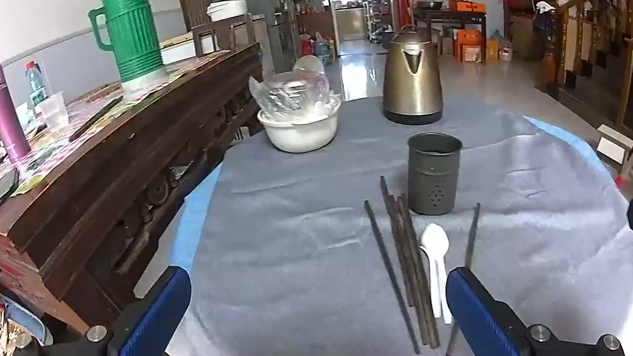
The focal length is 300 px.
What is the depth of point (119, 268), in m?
0.371
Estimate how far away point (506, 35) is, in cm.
384.0
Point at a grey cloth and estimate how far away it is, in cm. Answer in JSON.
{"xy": [293, 314], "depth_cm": 32.3}
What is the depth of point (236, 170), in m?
0.614
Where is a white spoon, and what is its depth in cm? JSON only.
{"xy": [434, 243], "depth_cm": 36.7}
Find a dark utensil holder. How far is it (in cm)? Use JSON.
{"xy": [434, 154], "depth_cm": 37.2}
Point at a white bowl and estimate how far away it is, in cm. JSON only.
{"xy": [291, 137], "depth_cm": 61.4}
